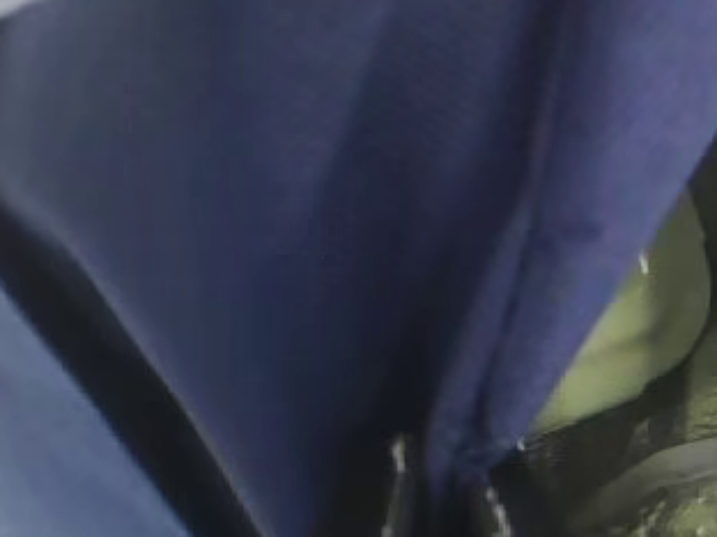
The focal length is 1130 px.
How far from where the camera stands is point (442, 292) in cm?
11.2

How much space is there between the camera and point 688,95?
4.11 inches

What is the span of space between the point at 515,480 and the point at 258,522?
34mm

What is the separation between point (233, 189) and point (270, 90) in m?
0.012

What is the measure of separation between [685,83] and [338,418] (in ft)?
0.161

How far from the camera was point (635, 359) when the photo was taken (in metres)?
0.269

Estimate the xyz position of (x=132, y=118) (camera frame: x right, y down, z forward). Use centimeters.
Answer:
(-2.6, -1.7, 13.1)

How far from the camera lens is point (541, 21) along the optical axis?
0.348 feet

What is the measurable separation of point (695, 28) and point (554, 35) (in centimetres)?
1.3

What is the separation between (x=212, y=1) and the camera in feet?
0.398

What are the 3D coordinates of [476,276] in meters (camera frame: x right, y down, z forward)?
(0.011, 0.001, 0.108)

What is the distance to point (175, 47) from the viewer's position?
0.125 m

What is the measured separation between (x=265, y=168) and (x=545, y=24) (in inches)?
1.36

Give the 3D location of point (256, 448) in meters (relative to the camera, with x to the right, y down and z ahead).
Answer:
(-0.011, 0.020, 0.126)

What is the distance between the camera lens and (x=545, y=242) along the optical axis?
104mm

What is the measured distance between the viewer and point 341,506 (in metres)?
0.101

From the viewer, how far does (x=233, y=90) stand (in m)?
0.122
